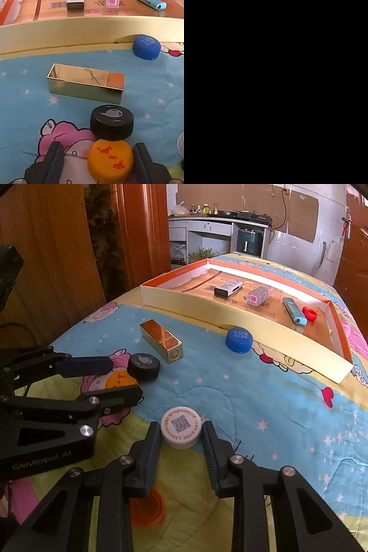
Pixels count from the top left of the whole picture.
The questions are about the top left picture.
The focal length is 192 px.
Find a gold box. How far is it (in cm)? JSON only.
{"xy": [86, 85], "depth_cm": 14.5}
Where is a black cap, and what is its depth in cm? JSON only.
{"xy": [112, 122], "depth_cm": 12.1}
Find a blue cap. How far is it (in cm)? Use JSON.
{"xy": [146, 47], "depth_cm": 18.9}
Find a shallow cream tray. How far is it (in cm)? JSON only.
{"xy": [103, 34], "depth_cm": 19.6}
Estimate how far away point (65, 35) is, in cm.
18.8
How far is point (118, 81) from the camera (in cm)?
14.8
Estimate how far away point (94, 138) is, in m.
0.135
